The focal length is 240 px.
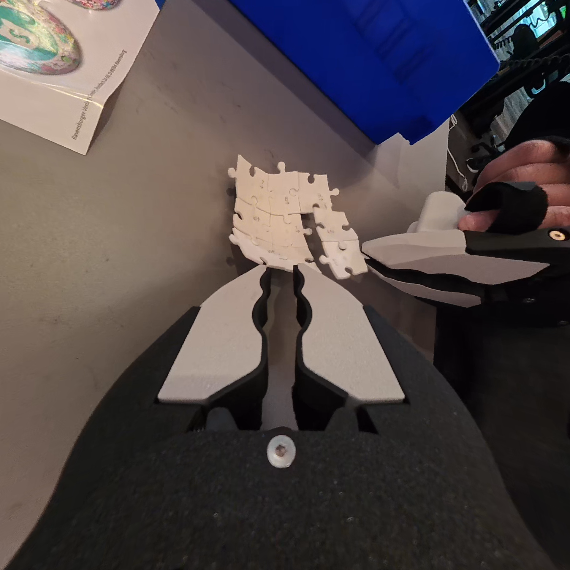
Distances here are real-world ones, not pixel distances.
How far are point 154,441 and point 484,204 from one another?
0.192 meters

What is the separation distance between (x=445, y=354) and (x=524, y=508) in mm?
124

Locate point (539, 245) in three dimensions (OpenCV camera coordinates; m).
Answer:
(0.123, -0.019, 0.115)

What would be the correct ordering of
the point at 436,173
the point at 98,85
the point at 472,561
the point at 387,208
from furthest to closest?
1. the point at 436,173
2. the point at 387,208
3. the point at 98,85
4. the point at 472,561

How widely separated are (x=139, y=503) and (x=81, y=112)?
0.535 ft

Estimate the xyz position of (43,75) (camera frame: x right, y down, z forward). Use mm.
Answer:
(-114, -99, 113)

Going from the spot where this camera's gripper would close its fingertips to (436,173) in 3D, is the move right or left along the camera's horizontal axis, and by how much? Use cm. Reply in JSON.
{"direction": "right", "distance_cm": 20.1}

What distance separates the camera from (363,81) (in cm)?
20.2

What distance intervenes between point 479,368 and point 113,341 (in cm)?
31.0

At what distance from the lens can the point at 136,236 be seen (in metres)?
0.126

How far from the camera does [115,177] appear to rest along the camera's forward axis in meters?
0.125

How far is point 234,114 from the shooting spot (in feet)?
0.556

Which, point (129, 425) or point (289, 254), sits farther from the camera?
point (289, 254)

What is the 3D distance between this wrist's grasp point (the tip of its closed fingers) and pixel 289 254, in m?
0.020

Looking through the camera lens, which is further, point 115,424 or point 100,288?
point 100,288

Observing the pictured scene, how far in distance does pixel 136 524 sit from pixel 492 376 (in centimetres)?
30.0

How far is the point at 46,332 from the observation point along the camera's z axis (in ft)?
0.335

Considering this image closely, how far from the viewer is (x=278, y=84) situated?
196 millimetres

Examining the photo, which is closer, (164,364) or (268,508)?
(268,508)

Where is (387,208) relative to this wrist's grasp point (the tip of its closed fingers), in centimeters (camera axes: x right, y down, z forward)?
(10.7, -6.9, 10.3)

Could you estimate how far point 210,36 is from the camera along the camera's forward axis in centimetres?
16.9

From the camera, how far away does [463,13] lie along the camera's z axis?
148 mm

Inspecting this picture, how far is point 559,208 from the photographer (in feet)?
0.433

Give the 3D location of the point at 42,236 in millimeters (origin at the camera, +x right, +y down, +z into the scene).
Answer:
(-108, -22, 106)

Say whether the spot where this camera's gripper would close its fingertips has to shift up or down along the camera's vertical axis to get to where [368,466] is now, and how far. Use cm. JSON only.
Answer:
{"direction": "down", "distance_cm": 4.5}

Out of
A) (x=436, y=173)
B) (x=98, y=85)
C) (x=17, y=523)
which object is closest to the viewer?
(x=17, y=523)

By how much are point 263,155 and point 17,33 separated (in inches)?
5.08
